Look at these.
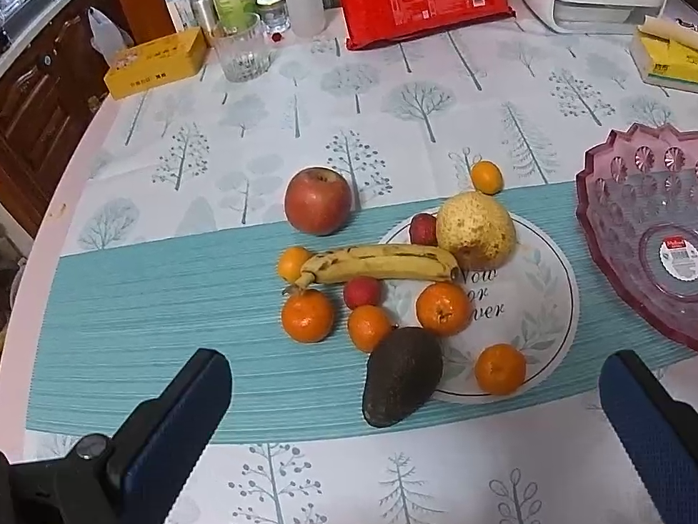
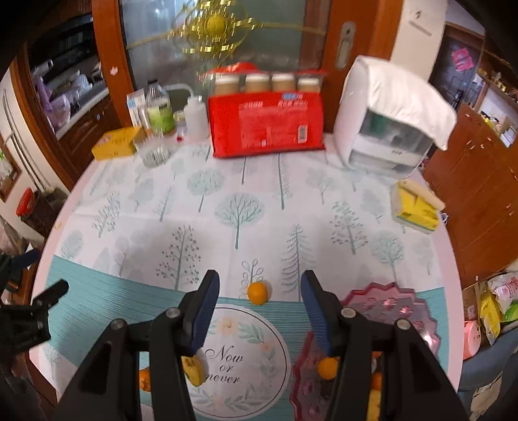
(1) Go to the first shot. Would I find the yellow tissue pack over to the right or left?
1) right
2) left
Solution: 1)
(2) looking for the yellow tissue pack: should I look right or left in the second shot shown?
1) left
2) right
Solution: 1)
